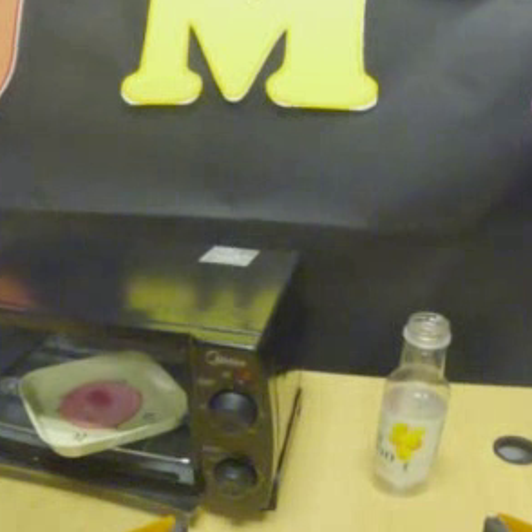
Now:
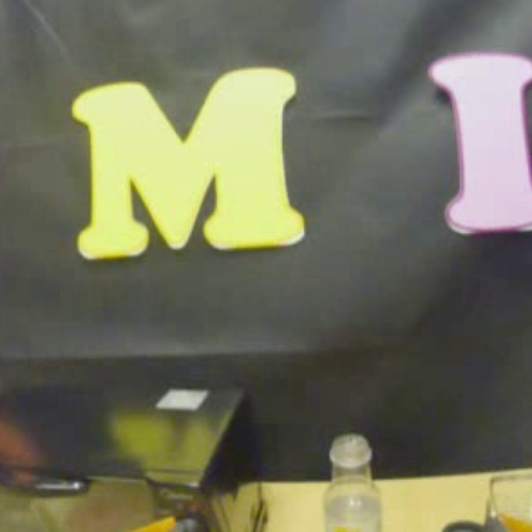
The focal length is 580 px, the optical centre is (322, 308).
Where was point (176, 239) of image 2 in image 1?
[233, 92]
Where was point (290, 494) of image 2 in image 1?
[330, 385]
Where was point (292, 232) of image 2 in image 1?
[363, 98]
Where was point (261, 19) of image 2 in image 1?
out of view
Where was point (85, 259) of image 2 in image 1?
[128, 106]
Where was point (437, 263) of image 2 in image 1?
[516, 153]
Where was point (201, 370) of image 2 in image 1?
[244, 234]
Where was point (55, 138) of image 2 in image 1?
out of view
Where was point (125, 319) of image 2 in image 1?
[164, 175]
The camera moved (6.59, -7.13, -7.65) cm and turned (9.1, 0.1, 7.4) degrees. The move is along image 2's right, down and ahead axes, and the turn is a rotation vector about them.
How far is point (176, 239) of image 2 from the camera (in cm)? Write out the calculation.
Same point in image 1: (233, 92)
Lens distortion: too large to triangulate
Depth by eye ≈ 85.8 cm
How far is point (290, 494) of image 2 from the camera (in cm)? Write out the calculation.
Same point in image 1: (330, 385)
Lens distortion: too large to triangulate
Depth by eye ≈ 76.4 cm
